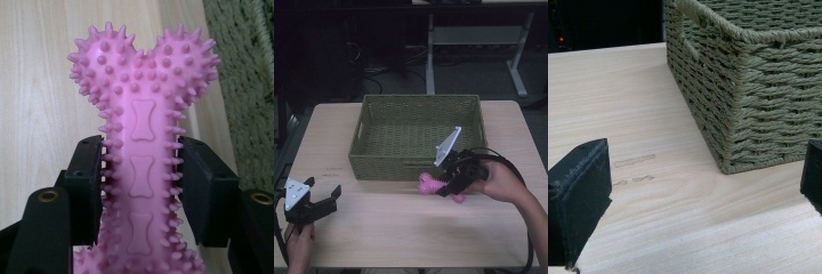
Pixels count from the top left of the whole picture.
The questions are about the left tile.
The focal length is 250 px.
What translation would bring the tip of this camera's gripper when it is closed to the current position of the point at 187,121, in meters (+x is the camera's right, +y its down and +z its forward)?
(0.046, -0.020, 0.114)

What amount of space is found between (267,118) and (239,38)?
68mm

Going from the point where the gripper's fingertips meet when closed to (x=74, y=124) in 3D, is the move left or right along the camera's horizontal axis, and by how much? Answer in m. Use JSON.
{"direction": "left", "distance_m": 0.056}

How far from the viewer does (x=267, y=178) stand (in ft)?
0.570

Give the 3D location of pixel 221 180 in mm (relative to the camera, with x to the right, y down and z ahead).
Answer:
(23, 12, 69)

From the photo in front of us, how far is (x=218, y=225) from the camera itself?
73mm

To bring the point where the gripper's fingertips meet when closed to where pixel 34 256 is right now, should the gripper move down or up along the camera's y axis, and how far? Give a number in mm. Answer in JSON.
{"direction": "down", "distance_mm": 17}

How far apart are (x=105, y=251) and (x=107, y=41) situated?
0.216 ft

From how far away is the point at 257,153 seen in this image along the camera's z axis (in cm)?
18.4

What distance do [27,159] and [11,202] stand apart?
4.0 centimetres

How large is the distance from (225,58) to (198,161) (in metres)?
0.168

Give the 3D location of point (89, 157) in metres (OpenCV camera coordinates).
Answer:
(-0.015, 0.006, 0.078)

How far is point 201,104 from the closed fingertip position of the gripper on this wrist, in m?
0.136

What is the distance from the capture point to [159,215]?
7.6cm

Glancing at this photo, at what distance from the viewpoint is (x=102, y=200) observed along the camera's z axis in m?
0.080

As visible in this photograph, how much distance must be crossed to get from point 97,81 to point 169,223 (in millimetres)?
50

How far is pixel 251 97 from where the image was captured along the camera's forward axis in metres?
0.184

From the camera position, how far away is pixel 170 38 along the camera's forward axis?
0.080 meters

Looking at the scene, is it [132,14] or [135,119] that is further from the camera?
[132,14]

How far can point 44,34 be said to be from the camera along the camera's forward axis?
23.9 cm

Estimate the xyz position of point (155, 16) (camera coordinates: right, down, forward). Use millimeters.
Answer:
(18, -118, 245)

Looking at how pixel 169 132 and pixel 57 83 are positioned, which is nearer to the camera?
pixel 169 132

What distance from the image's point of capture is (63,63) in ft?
0.769

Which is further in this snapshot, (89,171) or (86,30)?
(86,30)

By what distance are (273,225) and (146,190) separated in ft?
0.109
